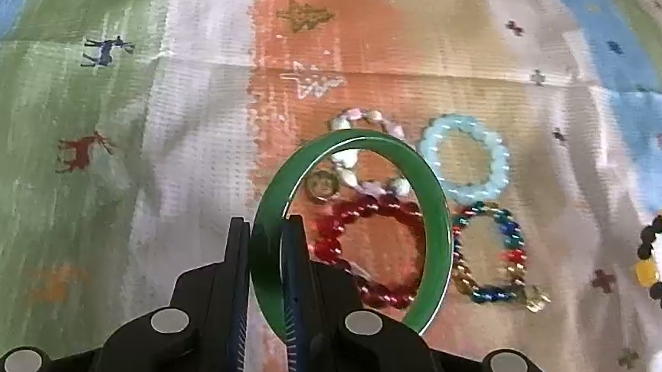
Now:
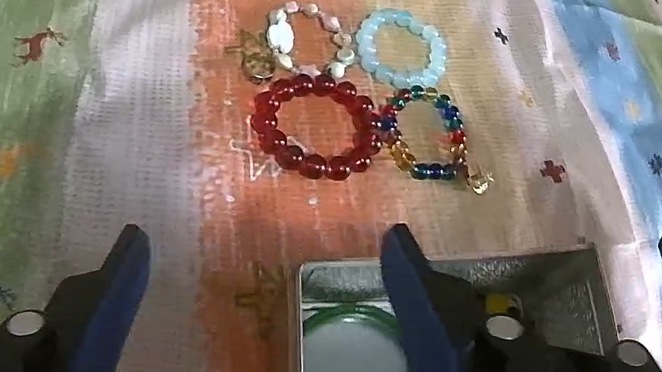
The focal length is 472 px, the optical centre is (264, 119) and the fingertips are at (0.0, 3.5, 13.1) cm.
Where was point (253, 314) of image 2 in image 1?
out of view
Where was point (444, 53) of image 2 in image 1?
[506, 162]
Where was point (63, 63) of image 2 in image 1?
[112, 174]
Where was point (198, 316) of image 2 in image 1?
out of view
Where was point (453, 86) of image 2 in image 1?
[514, 199]
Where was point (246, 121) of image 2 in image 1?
[310, 247]
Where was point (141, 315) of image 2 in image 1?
out of view
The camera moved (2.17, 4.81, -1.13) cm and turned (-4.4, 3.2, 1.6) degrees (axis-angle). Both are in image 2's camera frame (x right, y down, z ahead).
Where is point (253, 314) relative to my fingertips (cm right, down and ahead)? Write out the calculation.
Match in image 1: out of view, so can't triangulate
Depth by eye: about 20.3 cm
Right of the camera: about -0.5 cm
Down from the camera: about 9.0 cm
Offset = (right, down, depth) - fingertips = (-0.5, 9.0, 20.3) - (0.0, 3.5, 13.1) = (-0.5, 5.5, 7.2) cm
Between the fingers? no
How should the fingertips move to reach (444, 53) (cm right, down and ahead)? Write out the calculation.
Match in image 1: (506, 162)
Lens distortion: too large to triangulate
Depth by eye: about 30.9 cm
Right of the camera: about 12.6 cm
Down from the camera: about -4.6 cm
Offset = (right, down, depth) - fingertips = (12.6, -4.6, 30.9) - (0.0, 3.5, 13.1) = (12.6, -8.1, 17.8) cm
Between the fingers? no
